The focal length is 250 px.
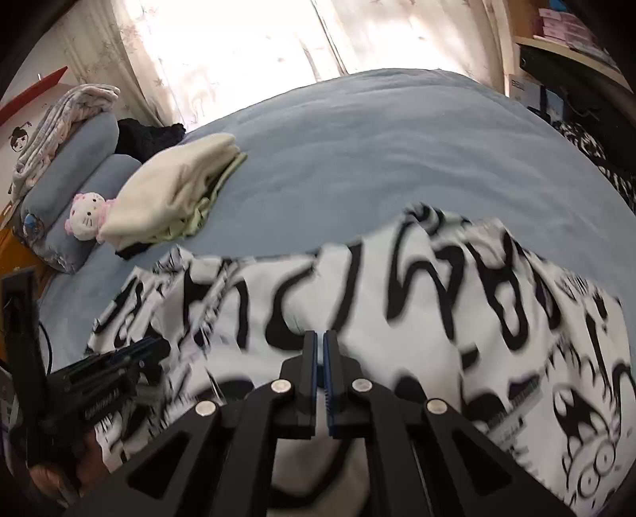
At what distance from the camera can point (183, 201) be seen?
0.35 m

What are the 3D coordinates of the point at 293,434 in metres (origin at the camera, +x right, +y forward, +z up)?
(-0.008, 0.065, -0.051)

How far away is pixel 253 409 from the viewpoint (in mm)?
64

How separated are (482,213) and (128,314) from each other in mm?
476

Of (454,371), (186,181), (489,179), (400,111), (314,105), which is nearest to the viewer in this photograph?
(454,371)

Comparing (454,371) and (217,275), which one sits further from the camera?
(217,275)

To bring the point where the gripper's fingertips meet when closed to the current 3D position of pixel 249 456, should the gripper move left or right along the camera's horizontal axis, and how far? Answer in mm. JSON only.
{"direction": "left", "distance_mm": 18}

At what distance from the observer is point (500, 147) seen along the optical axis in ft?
0.93

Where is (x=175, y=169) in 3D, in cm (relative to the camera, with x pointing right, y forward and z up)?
(-26.5, 36.2, 19.3)

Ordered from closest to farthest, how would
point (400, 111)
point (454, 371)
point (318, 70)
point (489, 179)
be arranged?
1. point (454, 371)
2. point (489, 179)
3. point (400, 111)
4. point (318, 70)

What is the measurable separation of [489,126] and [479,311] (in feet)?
1.39

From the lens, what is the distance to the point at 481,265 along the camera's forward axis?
0.17 m

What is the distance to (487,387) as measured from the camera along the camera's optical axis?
0.12 metres

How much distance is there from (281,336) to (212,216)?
10.96 inches

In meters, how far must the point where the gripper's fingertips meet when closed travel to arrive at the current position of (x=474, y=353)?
0.11

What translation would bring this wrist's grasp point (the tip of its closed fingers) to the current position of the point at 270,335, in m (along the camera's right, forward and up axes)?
(-0.039, 0.058, -0.012)

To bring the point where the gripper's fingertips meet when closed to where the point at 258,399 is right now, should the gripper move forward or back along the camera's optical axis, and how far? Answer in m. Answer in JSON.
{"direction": "back", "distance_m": 0.060}

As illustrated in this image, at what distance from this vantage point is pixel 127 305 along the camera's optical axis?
281mm

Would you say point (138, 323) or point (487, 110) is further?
point (487, 110)

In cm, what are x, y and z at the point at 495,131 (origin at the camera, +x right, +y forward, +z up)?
(34.0, 31.6, 27.5)

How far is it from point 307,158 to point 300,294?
29.0cm

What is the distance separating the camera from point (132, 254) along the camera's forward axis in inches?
16.50

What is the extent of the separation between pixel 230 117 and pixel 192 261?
3.222ft

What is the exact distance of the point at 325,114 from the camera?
514mm

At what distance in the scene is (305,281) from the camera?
19.9 centimetres

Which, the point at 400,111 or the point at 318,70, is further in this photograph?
the point at 318,70

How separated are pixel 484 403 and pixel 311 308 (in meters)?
0.15
